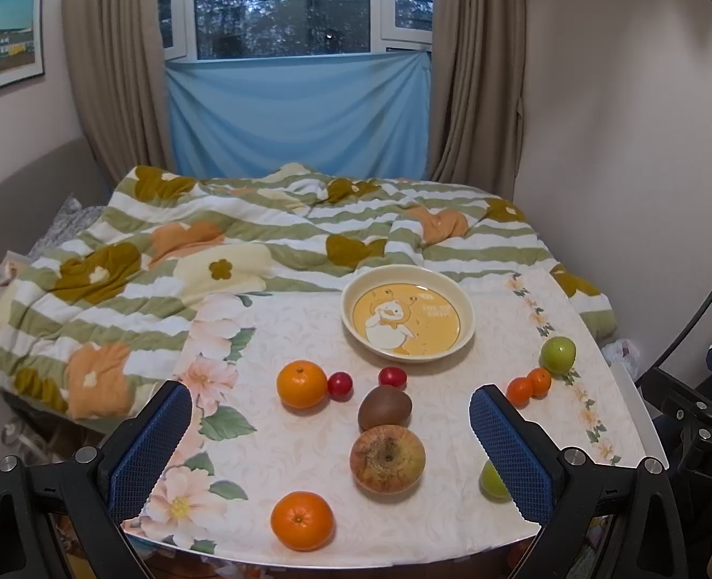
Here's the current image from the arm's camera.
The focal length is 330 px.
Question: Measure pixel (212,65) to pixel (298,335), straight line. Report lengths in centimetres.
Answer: 148.1 centimetres

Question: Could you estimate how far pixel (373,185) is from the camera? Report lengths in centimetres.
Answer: 131.8 centimetres

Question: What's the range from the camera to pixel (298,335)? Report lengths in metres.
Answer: 0.462 metres

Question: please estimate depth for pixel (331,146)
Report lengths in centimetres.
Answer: 154.1 centimetres

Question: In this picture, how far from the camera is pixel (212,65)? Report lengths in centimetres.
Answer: 119.8 centimetres

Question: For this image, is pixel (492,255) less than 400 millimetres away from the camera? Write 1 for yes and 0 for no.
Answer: 0

